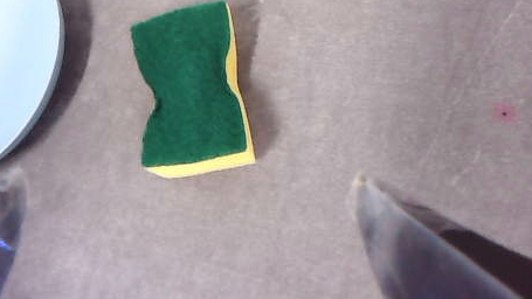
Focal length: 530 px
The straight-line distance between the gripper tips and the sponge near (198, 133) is 171 millimetres.
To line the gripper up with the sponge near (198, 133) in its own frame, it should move 4 millimetres to the right and 64 millimetres down.
